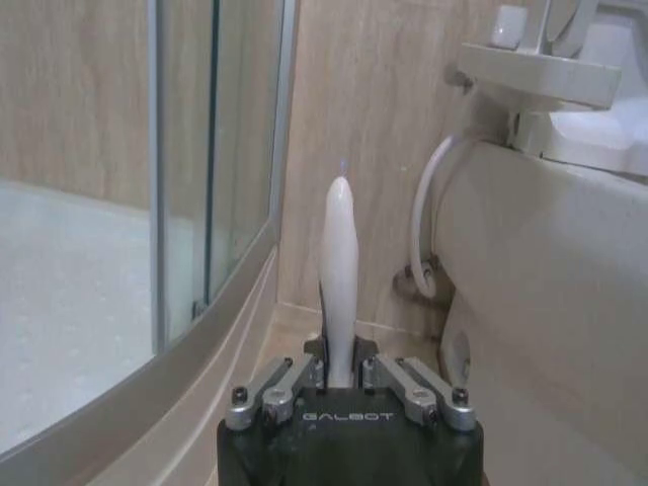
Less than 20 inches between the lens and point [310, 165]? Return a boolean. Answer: false
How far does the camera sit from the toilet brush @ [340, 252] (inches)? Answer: 6.9 inches
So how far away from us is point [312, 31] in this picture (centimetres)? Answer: 75.7 centimetres
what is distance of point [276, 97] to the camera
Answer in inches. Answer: 30.5 inches
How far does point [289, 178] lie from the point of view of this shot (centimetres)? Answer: 82.4 centimetres
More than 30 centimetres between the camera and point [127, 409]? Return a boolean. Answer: true
